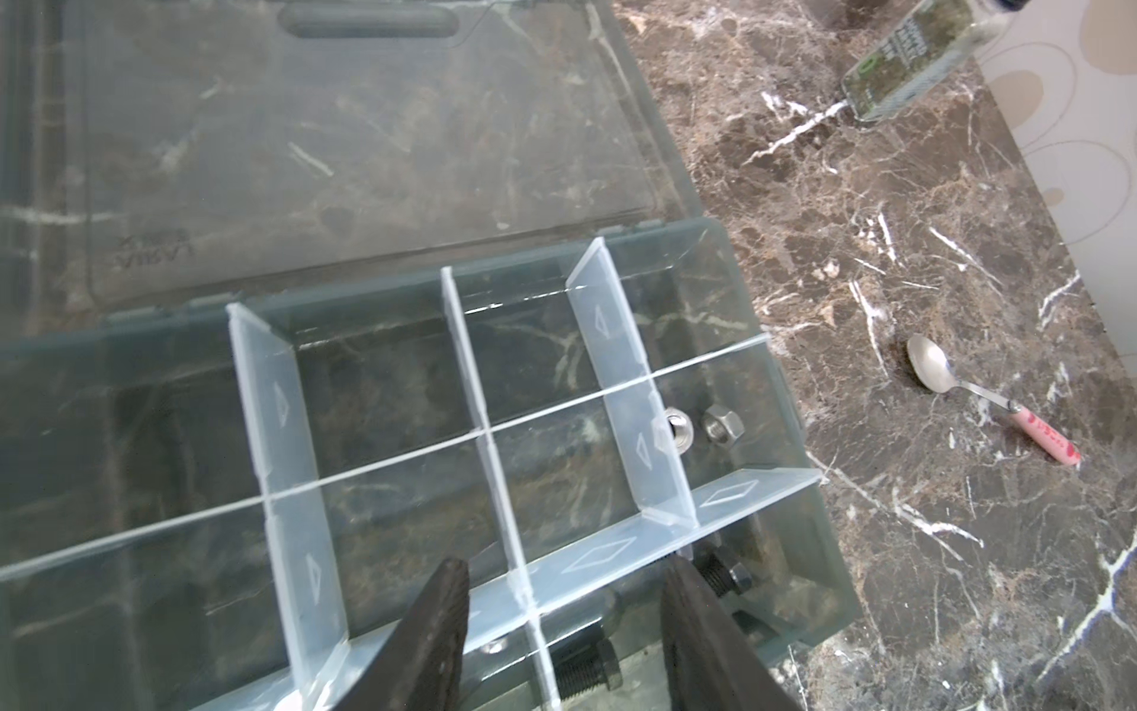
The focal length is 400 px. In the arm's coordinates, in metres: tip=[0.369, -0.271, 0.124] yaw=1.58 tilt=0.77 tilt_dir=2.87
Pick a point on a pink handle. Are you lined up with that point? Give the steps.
Pink handle: at (1028, 420)
Where the gripper would land if lowered straight down: (521, 546)
Gap right in the picture: about 0.386 m
Gap up in the picture: about 0.055 m
Picture right, in the arm's axes = (cos(yaw), sin(yaw)) = (cos(1.58), sin(1.58)) = (-0.009, 1.000)
Picture up, in the arm's axes = (-sin(yaw), cos(yaw)) = (-1.000, -0.009)
Move = gap right * picture right + gap up * picture up = 0.386 * (-0.009, 1.000) + 0.055 * (-1.000, -0.009) = (-0.058, 0.386) m
Goal = tip + move = (0.369, -0.271) + (-0.058, 0.386) = (0.311, 0.115) m
Length of the move = sqrt((-0.058)^2 + 0.386^2) = 0.390 m
Lined up (within 0.02 m)? 0.390 >= 0.02, so no
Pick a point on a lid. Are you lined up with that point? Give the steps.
Lid: at (266, 139)
Where the gripper would land if lowered straight down: (521, 546)
Gap right in the picture: about -0.128 m
Gap up in the picture: about 0.182 m
Picture right, in the arm's axes = (cos(yaw), sin(yaw)) = (cos(1.58), sin(1.58)) = (-0.009, 1.000)
Picture up, in the arm's axes = (-sin(yaw), cos(yaw)) = (-1.000, -0.009)
Move = gap right * picture right + gap up * picture up = -0.128 * (-0.009, 1.000) + 0.182 * (-1.000, -0.009) = (-0.181, -0.130) m
Goal = tip + move = (0.369, -0.271) + (-0.181, -0.130) = (0.188, -0.401) m
Length of the move = sqrt((-0.181)^2 + (-0.130)^2) = 0.223 m
Lined up (within 0.02 m)? 0.223 >= 0.02, so no
